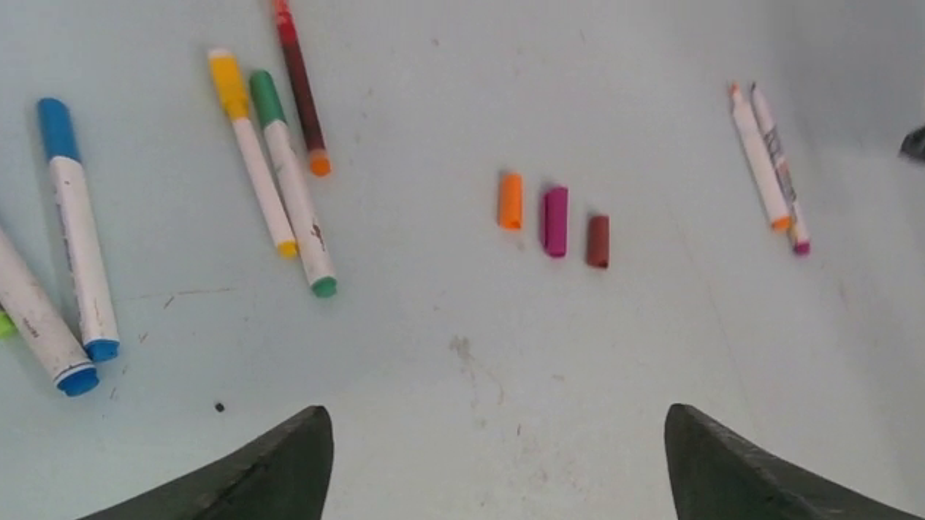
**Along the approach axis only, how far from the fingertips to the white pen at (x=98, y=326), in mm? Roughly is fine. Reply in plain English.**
That'd be 92 mm.

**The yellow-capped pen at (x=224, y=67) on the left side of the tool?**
Yes.

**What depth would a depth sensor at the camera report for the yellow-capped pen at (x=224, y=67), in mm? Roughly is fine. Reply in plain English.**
About 308 mm.

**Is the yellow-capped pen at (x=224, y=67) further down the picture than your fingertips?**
No.

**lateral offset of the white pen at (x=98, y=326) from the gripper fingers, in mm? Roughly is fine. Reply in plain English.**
Something like 169 mm to the left.

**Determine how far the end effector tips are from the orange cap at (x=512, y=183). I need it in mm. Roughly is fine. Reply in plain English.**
Estimated at 231 mm.

